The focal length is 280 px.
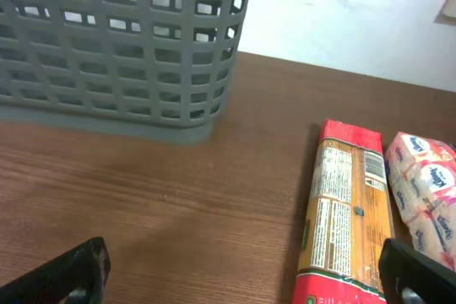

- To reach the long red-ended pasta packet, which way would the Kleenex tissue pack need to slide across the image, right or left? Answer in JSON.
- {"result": "left"}
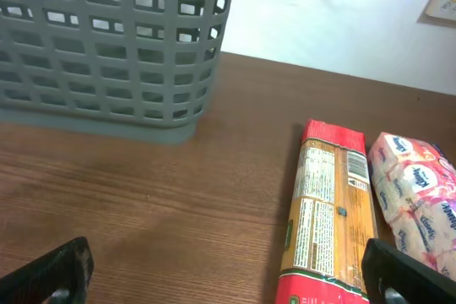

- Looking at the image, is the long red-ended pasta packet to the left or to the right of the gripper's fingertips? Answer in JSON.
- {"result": "right"}
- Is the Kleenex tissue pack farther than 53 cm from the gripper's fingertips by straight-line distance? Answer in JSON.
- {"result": false}
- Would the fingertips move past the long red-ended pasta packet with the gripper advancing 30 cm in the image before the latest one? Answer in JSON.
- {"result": true}
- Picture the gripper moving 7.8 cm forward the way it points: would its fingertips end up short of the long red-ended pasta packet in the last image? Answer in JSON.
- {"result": true}
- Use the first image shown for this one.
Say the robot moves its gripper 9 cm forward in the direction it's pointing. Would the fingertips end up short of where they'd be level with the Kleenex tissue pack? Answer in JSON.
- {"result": true}
